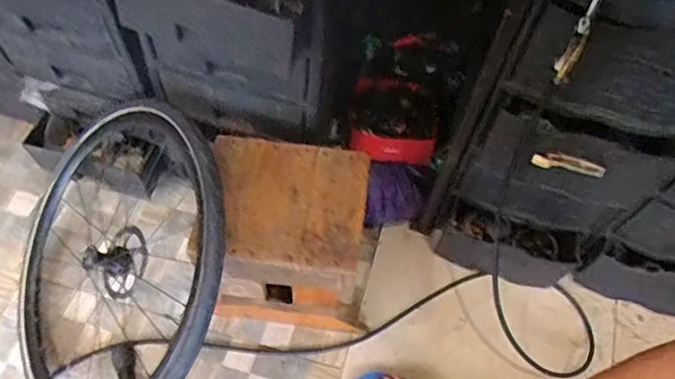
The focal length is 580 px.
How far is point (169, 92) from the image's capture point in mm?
1203

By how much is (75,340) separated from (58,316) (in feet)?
0.338

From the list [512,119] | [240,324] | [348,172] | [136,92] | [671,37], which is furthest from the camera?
[240,324]

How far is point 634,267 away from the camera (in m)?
1.276

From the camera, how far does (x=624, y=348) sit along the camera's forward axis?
1.396 metres

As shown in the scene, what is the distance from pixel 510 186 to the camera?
1.147m

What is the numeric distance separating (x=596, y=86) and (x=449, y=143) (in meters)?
0.487

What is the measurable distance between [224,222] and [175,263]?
0.440 meters

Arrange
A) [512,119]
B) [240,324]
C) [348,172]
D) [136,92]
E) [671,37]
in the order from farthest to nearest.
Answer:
[240,324] > [136,92] > [348,172] > [512,119] > [671,37]

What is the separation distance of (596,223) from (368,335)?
0.555 meters

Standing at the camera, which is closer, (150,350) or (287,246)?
(287,246)

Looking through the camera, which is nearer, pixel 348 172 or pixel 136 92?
pixel 348 172

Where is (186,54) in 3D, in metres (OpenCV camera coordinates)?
(-0.280, -0.250, 1.072)

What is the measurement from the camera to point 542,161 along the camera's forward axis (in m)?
0.974

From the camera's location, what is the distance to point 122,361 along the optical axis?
127.1 centimetres

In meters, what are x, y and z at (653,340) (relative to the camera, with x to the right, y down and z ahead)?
(0.757, 0.363, 1.392)

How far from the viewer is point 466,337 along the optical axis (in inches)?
53.10

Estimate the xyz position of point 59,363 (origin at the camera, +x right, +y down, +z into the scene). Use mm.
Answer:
(-607, 380, 1268)

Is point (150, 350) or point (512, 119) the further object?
point (150, 350)

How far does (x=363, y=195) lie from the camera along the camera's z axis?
1.111 metres

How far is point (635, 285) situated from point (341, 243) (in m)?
0.739

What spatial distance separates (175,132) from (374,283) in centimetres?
60.2

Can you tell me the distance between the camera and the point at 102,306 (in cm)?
130.4
